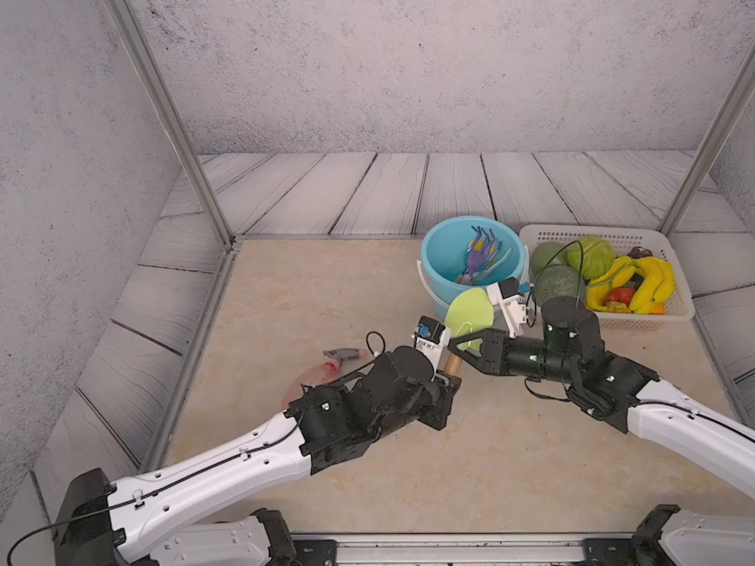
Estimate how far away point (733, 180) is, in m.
1.007
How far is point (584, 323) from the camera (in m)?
0.567
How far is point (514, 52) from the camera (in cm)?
90.9
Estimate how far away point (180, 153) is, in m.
1.043
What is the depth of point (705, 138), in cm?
104.2
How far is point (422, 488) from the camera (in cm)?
82.8
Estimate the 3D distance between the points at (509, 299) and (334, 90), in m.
0.596
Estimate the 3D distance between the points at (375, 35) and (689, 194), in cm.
83.1
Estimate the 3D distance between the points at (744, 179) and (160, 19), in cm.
120.2
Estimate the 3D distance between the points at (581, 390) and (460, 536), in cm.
38.6
